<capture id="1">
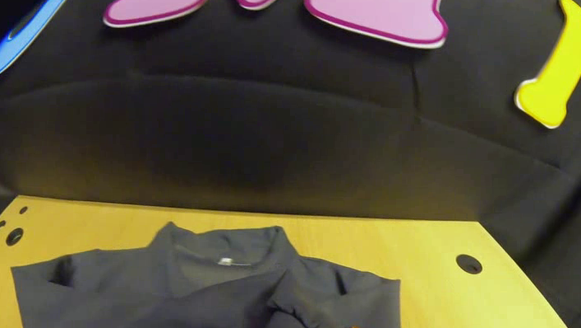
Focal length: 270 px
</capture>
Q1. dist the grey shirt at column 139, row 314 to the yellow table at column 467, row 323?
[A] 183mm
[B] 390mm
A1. B

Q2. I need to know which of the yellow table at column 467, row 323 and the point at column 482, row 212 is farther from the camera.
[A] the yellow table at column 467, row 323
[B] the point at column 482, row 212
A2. B

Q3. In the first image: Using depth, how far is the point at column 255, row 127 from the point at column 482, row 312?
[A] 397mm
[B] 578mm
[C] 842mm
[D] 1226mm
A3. A

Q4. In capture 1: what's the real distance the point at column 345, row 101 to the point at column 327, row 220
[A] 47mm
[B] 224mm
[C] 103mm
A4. B

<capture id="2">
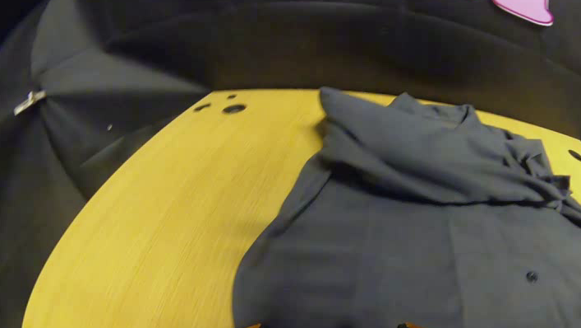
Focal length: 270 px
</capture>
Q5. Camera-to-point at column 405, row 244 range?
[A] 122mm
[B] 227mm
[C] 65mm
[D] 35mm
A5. B

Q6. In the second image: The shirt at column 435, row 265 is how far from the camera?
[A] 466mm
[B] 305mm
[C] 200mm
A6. C

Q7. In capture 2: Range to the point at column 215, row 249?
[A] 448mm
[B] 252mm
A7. B

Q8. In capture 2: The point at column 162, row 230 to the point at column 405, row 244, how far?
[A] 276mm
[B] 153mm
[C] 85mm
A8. A

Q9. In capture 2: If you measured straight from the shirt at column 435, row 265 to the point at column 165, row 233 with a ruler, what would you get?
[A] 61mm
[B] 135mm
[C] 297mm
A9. C

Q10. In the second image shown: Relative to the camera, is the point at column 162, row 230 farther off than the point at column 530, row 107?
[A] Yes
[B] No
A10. B

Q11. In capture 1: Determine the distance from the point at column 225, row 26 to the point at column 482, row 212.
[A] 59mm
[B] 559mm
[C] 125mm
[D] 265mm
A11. B

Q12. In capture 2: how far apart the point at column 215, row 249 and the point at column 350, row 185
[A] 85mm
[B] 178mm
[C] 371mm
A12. B

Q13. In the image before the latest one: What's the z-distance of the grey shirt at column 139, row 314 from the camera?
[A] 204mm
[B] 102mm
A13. A

